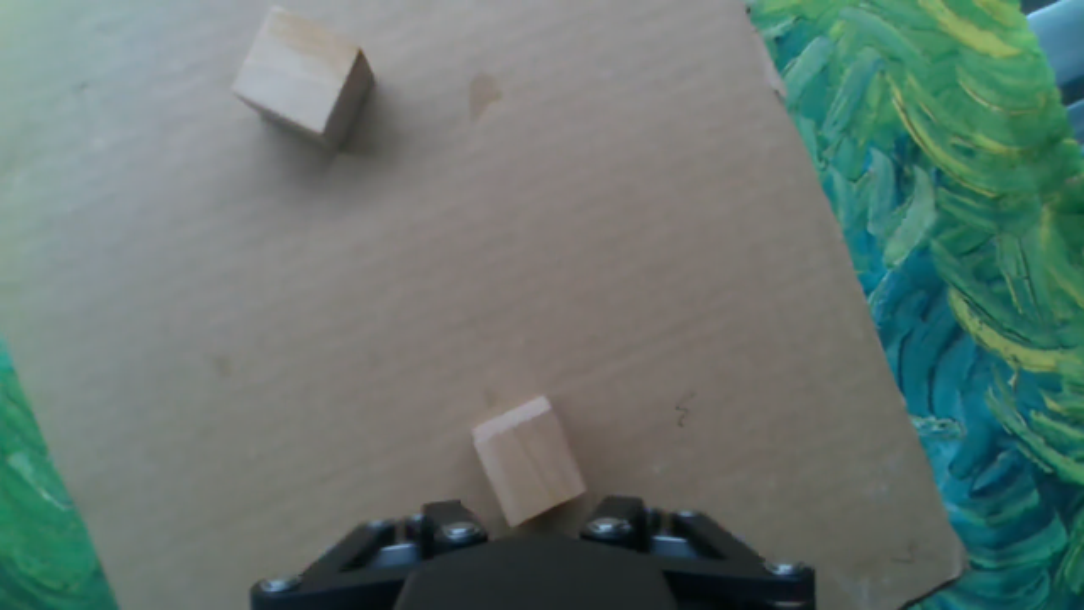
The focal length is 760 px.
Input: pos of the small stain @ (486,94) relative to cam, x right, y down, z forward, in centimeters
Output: [-2.2, -7.3, 27.6]
